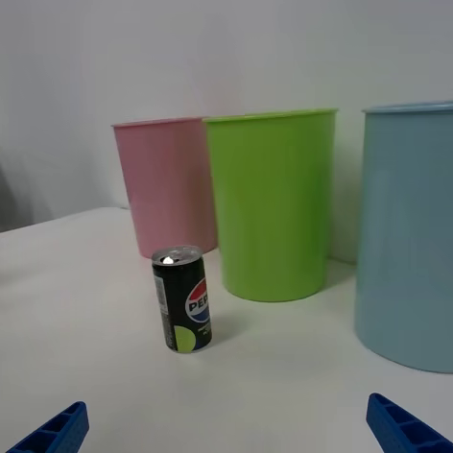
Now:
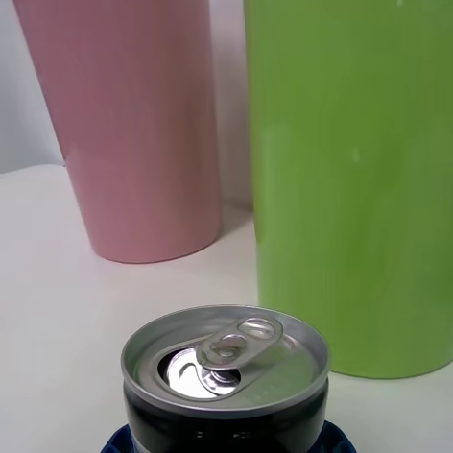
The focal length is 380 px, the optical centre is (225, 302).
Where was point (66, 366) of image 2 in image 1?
[126, 297]
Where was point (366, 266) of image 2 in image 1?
[253, 246]
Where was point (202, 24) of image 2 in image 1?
[203, 137]
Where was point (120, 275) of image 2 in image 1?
hidden
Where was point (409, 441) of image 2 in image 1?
[270, 319]
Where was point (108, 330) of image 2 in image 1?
[147, 286]
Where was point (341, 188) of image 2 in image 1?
[240, 214]
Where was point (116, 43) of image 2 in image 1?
[161, 149]
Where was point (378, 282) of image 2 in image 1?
[259, 253]
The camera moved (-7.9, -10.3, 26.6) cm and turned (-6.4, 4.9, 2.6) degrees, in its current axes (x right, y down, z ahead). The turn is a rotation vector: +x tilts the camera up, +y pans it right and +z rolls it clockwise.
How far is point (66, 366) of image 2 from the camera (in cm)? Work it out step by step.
Same point in image 1: (126, 297)
Lens distortion: small
Without the rotation = (126, 297) rotated by (6.4, -4.9, -2.6) degrees = (88, 259)
Parallax in y = 259 - 366 = -107 px
Pixels from centre = 259 - 302 = -43 px
Depth = (focal length * move down - pixels from centre * move ahead) / parallax = (380 * (-10.3) - (-43) * 26.6) / (-107) = (-3914 - (-1143.8)) / (-107) = -2770.2 / (-107) = 25.9 cm
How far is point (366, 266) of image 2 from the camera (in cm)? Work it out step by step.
Same point in image 1: (253, 246)
Lens distortion: small
Without the rotation = (253, 246) rotated by (6.4, -4.9, -2.6) degrees = (217, 201)
Parallax in x = 217 - 366 = -149 px
Pixels from centre = 217 - 225 = -8 px
Depth = (focal length * move right - pixels from centre * move ahead) / parallax = (380 * (-7.9) - (-8) * 26.6) / (-149) = (-3002 - (-212.8)) / (-149) = -2789.2 / (-149) = 18.7 cm
